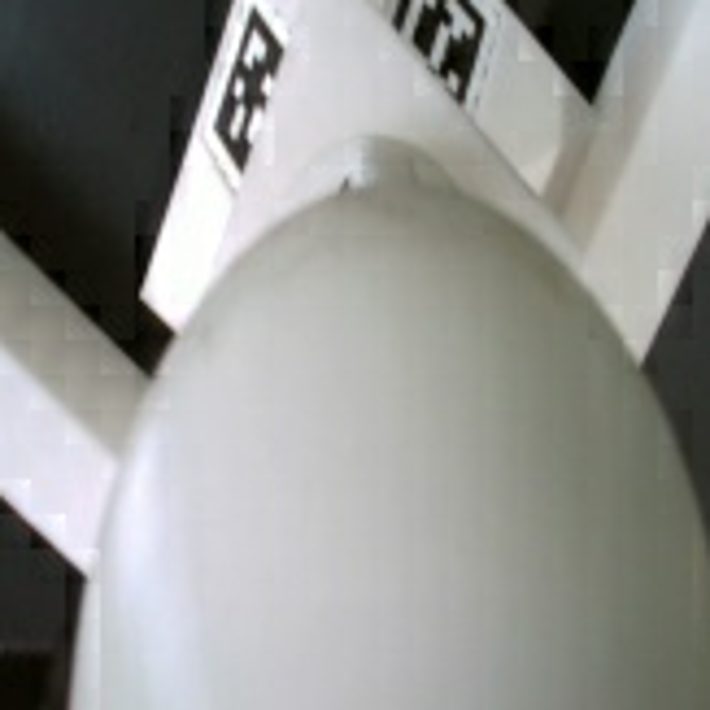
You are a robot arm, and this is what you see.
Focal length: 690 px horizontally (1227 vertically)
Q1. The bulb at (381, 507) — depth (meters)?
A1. Maybe 0.054 meters.

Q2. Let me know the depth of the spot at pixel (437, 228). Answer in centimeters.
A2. Its depth is about 6.1 centimeters.

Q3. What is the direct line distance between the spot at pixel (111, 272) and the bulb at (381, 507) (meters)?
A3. Just about 0.153 meters.

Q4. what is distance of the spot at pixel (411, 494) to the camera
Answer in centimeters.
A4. Maybe 5.5 centimeters.

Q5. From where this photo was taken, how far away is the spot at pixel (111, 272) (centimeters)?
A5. 18.9 centimeters or so.

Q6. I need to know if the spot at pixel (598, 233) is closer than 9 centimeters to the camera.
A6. No

